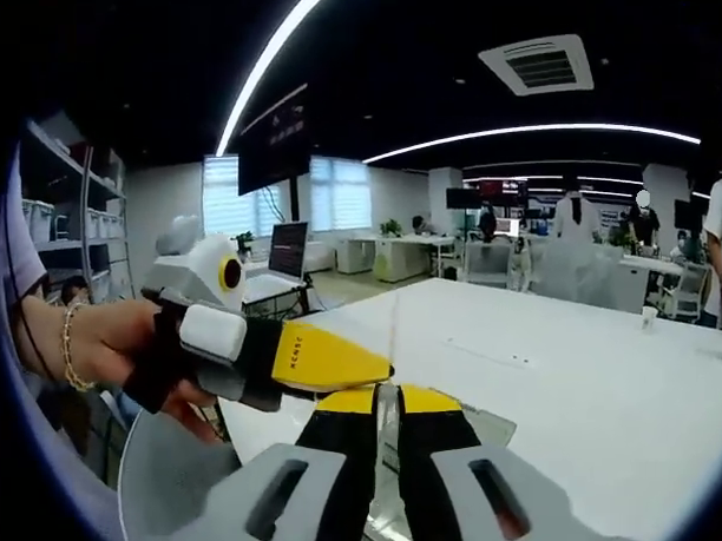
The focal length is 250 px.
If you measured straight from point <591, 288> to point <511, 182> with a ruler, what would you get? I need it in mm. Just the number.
2002

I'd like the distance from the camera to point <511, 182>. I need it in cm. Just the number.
237.2

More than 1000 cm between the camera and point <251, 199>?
no

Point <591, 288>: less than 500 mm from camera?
no

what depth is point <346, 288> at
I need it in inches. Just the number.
157.3

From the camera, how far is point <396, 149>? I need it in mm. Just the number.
4656

